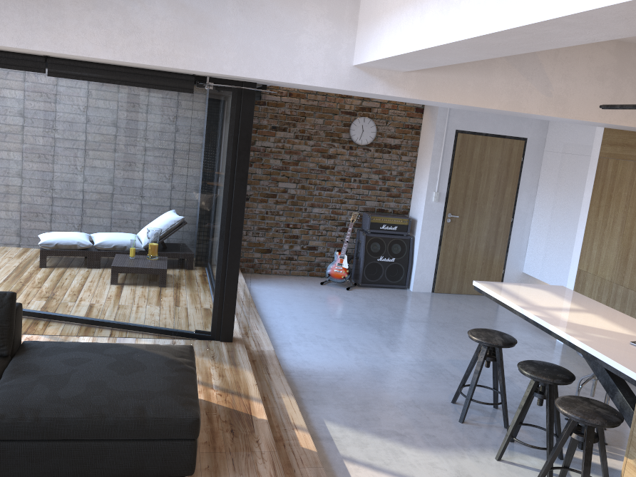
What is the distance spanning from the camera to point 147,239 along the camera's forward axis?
16.5ft

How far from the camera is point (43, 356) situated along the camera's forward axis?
3490mm

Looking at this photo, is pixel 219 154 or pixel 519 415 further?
pixel 219 154

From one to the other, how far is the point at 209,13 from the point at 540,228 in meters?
5.65

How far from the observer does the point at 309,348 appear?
574cm

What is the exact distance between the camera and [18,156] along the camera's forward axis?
498 centimetres

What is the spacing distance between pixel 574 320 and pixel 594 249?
7.96ft

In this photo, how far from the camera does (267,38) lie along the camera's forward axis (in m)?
4.20

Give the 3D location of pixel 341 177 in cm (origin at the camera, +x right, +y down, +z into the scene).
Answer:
(31, -80, 823)

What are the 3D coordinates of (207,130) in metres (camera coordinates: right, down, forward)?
(-0.85, -0.83, 4.84)

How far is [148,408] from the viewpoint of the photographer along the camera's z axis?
3.05m

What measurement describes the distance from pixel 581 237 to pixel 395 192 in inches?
102

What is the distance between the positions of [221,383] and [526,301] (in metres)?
2.25

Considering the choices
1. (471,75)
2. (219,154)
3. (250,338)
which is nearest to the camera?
(471,75)

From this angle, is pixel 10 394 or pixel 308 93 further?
pixel 308 93

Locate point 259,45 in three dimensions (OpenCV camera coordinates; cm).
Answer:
(-39, -128, 420)

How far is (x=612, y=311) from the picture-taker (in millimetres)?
4589

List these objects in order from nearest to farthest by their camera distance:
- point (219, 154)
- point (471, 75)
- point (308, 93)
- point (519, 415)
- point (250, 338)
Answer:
1. point (519, 415)
2. point (471, 75)
3. point (219, 154)
4. point (250, 338)
5. point (308, 93)

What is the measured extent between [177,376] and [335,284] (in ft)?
15.9

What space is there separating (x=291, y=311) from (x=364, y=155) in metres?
2.53

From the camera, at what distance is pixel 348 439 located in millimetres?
4143

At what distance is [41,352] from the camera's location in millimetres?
3548

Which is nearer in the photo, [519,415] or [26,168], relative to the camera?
[519,415]
